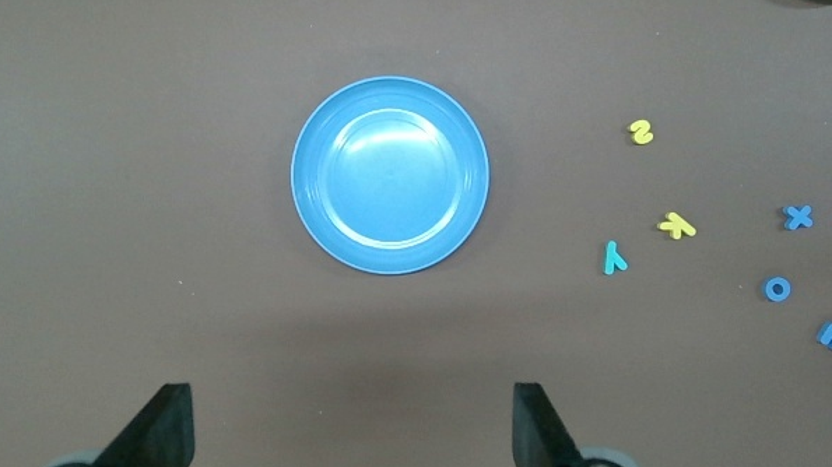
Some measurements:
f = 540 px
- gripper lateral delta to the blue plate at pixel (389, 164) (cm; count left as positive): -1
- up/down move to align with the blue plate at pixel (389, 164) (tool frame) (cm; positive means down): -5
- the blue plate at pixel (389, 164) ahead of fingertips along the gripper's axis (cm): 40
